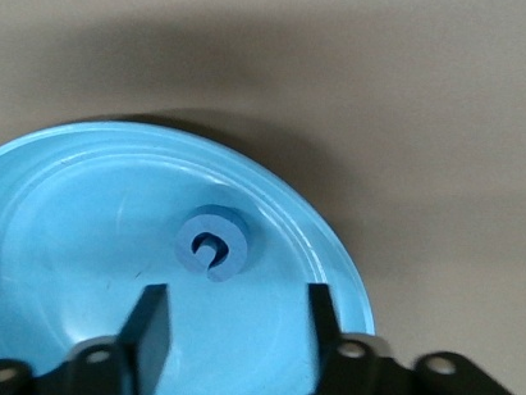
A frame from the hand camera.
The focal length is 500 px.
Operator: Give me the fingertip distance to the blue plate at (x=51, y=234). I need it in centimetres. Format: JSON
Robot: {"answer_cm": 10.3}
